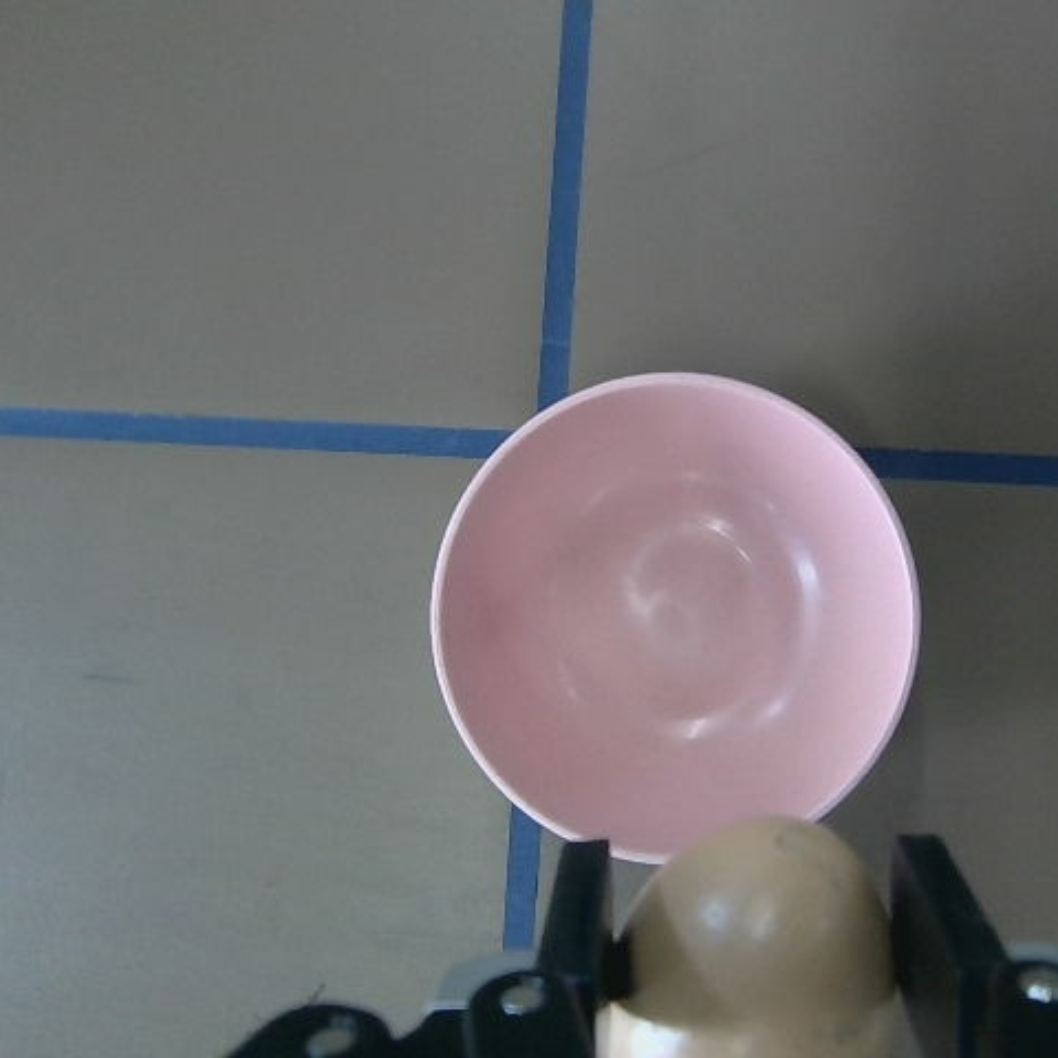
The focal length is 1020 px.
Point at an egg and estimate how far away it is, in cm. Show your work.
Position in the image: (757, 937)
Edge pixels: (622, 937), (889, 937)
Span in the image = 889 − 622 = 267 px
Actual span ≈ 3.9 cm
Distance from the camera = focal length × actual span / span in the image = 1020 × 3.9 / 267 = 14.9 cm
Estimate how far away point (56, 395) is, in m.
0.349
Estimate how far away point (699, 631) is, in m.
0.329
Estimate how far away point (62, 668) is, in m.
0.346
